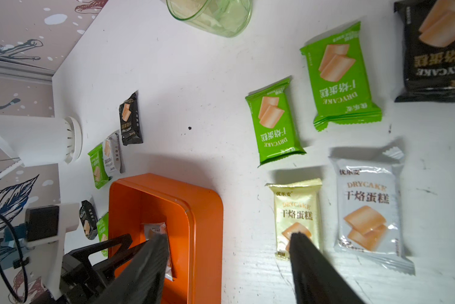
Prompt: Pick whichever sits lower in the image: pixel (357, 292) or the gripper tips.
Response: pixel (357, 292)

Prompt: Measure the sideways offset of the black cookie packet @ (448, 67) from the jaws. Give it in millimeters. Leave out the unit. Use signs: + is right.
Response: +154

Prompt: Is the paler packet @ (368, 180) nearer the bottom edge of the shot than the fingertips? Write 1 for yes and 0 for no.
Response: 0

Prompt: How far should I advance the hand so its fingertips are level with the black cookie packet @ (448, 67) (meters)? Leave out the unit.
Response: 0.082

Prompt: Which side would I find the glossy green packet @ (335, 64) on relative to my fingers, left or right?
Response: right

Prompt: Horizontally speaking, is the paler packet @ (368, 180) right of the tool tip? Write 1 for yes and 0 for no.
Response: 1

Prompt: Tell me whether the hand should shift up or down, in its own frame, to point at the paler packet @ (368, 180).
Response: down

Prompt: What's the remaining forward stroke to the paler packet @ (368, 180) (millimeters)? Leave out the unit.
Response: 70

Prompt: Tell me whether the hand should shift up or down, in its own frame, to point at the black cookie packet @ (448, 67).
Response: up

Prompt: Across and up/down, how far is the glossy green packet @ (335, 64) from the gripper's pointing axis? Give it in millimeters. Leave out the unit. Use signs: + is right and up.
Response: +97, +53

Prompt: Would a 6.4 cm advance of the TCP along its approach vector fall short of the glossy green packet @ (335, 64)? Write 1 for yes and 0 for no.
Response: 1

